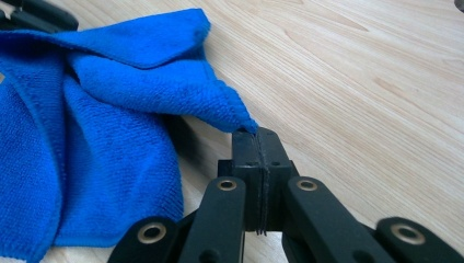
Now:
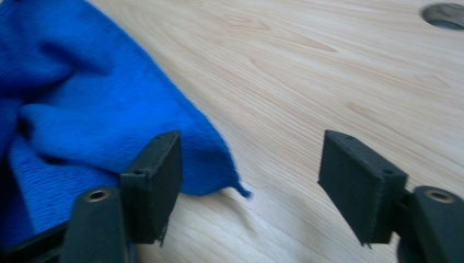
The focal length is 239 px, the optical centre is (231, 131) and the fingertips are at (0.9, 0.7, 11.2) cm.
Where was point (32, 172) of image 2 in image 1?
[91, 106]
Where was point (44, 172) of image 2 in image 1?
[102, 107]
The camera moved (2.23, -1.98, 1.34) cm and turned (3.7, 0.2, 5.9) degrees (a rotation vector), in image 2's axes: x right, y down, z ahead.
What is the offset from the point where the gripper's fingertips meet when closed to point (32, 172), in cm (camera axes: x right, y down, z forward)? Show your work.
Same point in image 1: (91, 106)
Lens distortion: small
Without the rotation = (91, 106) rotated by (-3.7, -0.2, -5.9) degrees = (89, 136)
Shift in x = 89 − 32 = 57 px
Pixels from centre = 89 − 231 = -142 px
Depth = (focal length × move right − pixels from centre × move ahead) / shift = (239 × 2.23 − (-142) × 1.34) / 57 = (532.97 − (-190.28)) / 57 = 723.25 / 57 = 12.7 cm
Right of the camera = (x − centre x) × depth / focal length = (32 − 231) × 12.7 / 239 = -10.6 cm
Down from the camera = (y − centre y) × depth / focal length = (172 − 131) × 12.7 / 239 = 2.2 cm
From the fingertips = (right, down, depth) − fingertips = (-10.6, 2.2, 12.7) − (0.9, 0.7, 11.2) = (-11.5, 1.5, 1.5) cm
Between the fingers? no
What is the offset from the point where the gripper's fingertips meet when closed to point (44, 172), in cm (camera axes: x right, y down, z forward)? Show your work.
Same point in image 1: (102, 107)
Lens distortion: small
Without the rotation = (102, 107) rotated by (-3.7, -0.2, -5.9) degrees = (100, 136)
Shift in x = 100 − 44 = 56 px
Pixels from centre = 100 − 231 = -131 px
Depth = (focal length × move right − pixels from centre × move ahead) / shift = (239 × 2.23 − (-131) × 1.34) / 56 = (532.97 − (-175.54)) / 56 = 708.51 / 56 = 12.7 cm
Right of the camera ≈ -10.1 cm
Down from the camera ≈ 2.2 cm
From the fingertips = (right, down, depth) − fingertips = (-10.1, 2.2, 12.7) − (0.9, 0.7, 11.2) = (-11.0, 1.5, 1.5) cm
Between the fingers? no
